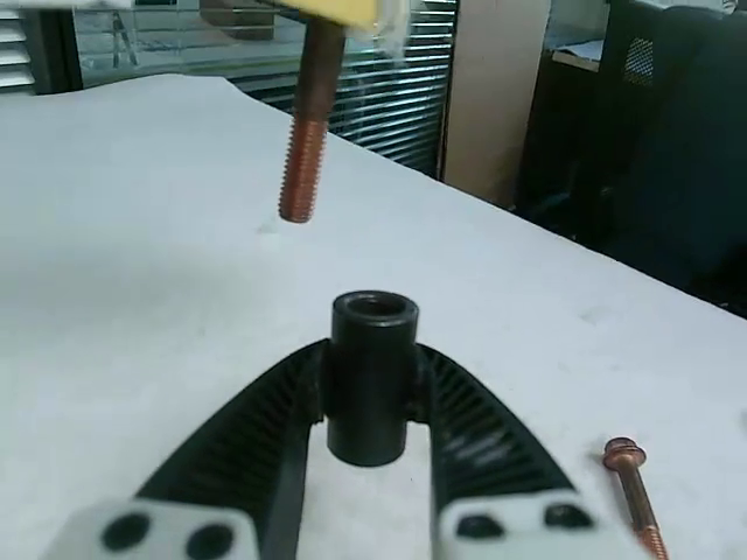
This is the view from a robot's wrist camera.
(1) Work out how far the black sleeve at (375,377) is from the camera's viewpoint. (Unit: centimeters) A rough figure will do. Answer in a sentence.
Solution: The distance between the lens and the black sleeve at (375,377) is 12 cm.
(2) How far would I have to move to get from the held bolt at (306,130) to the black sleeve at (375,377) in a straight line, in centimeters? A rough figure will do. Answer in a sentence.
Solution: A string stretched from the held bolt at (306,130) to the black sleeve at (375,377) would measure 6 cm.
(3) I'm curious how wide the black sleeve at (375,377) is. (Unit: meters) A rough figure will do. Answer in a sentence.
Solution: The width across the black sleeve at (375,377) works out to 0.02 m.
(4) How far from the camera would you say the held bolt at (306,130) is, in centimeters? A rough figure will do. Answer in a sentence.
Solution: From the viewpoint of this photo, the held bolt at (306,130) is 12 cm away.
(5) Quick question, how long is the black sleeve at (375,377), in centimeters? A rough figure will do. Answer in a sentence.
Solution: The longest measurement of the black sleeve at (375,377) is around 4 cm.
